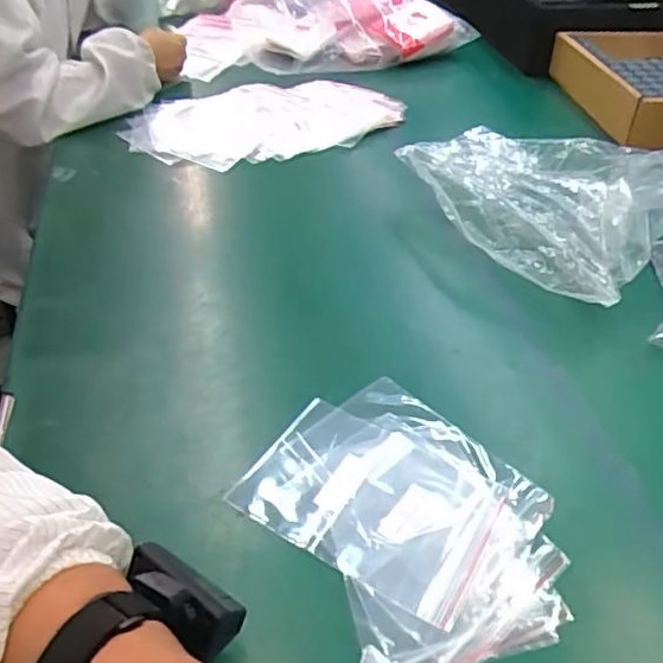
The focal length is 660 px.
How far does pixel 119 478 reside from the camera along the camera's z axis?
0.48 meters

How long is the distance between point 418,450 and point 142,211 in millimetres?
477

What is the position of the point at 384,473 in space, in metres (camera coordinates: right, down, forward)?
(0.040, 0.105, 0.492)

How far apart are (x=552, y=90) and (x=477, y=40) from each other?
0.18m

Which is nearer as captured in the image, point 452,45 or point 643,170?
point 643,170

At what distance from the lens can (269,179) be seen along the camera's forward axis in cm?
84.6

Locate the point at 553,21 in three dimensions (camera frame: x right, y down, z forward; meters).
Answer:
(0.468, -0.652, 1.366)

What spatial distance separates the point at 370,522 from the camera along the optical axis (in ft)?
1.52

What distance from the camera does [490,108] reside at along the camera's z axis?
3.909 ft

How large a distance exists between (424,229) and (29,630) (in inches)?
22.02

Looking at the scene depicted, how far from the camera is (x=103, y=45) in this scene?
0.96 metres

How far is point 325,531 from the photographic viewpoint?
45.8 cm

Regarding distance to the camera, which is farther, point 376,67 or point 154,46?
point 376,67

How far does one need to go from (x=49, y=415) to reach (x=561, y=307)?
469 millimetres

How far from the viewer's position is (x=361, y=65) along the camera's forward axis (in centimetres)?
116.5

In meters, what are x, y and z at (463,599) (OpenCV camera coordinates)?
(0.084, 0.170, 0.423)

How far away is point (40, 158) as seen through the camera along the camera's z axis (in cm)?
96.5

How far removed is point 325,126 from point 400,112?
125mm

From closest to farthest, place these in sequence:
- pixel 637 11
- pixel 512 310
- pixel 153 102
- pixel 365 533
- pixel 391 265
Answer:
pixel 365 533
pixel 512 310
pixel 391 265
pixel 153 102
pixel 637 11

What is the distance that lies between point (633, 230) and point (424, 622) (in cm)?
45.3

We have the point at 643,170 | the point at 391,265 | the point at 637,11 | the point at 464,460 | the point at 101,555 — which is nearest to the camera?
the point at 101,555

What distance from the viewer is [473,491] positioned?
1.582 ft

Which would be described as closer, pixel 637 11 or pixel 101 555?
pixel 101 555
